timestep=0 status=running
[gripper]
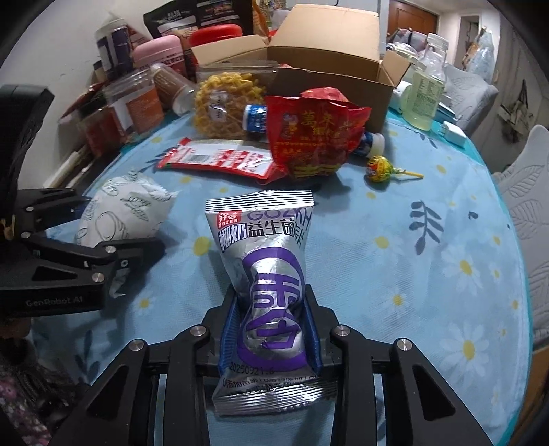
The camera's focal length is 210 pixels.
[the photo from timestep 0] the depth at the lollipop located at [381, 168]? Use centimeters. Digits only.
16.8
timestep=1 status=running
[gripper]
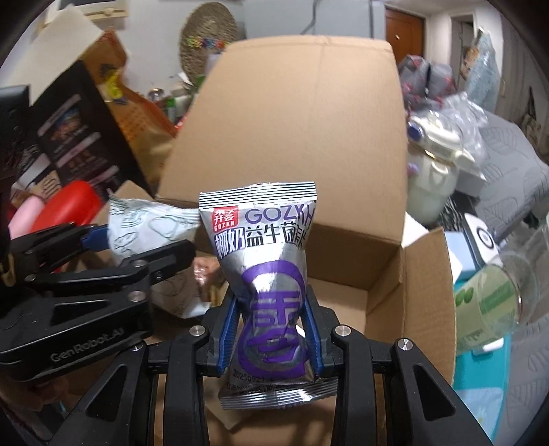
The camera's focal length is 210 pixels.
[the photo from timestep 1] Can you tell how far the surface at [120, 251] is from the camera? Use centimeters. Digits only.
11.3
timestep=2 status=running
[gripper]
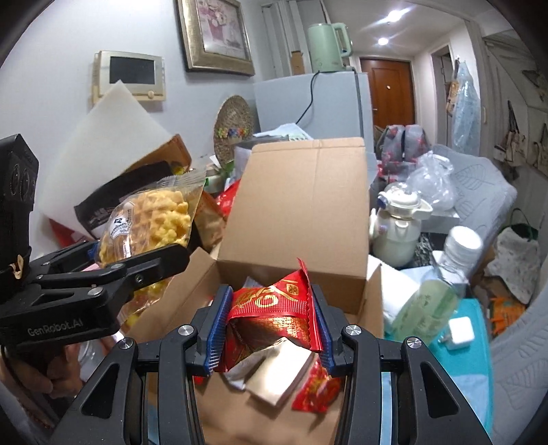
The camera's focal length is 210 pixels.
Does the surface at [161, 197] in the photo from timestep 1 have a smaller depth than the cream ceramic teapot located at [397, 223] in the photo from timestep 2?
Yep
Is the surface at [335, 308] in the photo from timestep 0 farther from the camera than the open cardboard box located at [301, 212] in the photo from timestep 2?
Nope
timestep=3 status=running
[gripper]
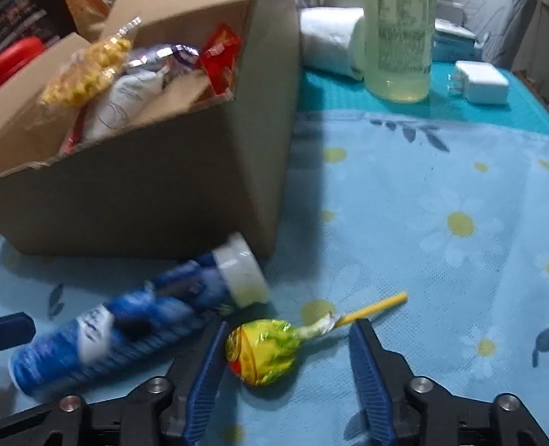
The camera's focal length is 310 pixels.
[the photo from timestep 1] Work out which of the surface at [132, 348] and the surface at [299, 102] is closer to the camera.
surface at [132, 348]
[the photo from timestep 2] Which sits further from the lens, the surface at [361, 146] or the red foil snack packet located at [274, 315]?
surface at [361, 146]
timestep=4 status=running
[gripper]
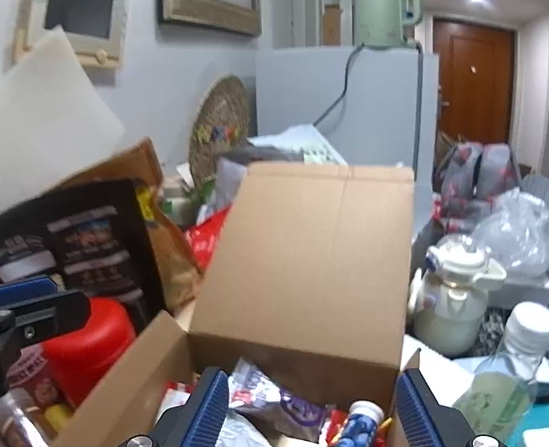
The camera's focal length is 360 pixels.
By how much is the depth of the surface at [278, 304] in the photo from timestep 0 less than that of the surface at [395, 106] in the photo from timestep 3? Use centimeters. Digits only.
15.0
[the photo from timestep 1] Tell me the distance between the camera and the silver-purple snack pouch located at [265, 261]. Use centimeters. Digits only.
9.5
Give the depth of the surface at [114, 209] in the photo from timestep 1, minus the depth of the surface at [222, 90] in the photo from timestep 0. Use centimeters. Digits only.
-6.5
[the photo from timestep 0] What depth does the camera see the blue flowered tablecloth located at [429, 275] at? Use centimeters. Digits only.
12.4
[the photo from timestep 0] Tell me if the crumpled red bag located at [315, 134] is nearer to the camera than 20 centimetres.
Yep
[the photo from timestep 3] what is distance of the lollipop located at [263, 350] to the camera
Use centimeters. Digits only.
10.3
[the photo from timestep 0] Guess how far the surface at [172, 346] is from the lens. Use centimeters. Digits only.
6.2
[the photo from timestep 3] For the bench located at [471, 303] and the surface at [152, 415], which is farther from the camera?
bench located at [471, 303]
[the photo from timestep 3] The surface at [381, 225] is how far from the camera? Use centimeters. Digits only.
15.1
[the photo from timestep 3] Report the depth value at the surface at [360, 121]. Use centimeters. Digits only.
21.6
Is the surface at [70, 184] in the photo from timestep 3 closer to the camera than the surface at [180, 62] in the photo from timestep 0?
Yep
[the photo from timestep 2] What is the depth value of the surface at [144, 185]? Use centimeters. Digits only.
28.0
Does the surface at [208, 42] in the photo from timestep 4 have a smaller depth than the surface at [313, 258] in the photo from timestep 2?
Nope
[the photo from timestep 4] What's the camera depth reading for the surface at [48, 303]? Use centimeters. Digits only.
12.8
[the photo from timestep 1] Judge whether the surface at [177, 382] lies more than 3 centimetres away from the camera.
Yep
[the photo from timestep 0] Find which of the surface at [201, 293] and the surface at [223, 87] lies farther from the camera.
surface at [223, 87]
